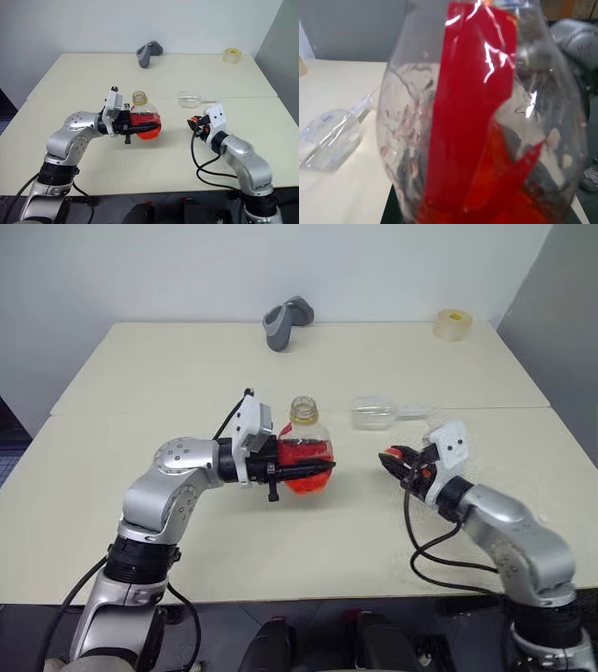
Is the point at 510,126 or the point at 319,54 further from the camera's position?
the point at 319,54

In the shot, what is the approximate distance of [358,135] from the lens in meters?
0.336

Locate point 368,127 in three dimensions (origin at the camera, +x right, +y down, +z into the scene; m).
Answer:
(-0.156, 0.029, 0.356)

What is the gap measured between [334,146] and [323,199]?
96 mm

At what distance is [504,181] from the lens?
9.1 centimetres

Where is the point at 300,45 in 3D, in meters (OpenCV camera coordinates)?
(-0.583, -0.264, 0.710)

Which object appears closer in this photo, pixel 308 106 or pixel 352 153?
pixel 352 153

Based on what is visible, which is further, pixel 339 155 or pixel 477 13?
pixel 339 155

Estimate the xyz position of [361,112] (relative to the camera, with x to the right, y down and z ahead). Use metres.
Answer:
(-0.190, -0.001, 0.397)

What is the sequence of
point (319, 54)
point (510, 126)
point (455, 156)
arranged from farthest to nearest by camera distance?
point (319, 54) → point (510, 126) → point (455, 156)

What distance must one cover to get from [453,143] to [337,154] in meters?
0.283

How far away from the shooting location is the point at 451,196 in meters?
0.082

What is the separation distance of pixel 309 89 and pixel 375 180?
40.8cm

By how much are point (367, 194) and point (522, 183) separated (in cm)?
21.5

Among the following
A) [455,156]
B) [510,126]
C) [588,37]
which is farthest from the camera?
[588,37]

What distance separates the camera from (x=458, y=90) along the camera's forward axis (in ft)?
0.301

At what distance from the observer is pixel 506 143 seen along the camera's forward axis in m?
0.117

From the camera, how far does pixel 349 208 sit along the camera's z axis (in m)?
0.224

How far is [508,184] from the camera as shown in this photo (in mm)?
92

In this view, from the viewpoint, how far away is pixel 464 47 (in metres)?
0.099

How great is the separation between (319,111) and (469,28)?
1.415 feet

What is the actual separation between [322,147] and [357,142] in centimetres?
5.4

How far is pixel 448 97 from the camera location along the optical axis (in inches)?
3.56
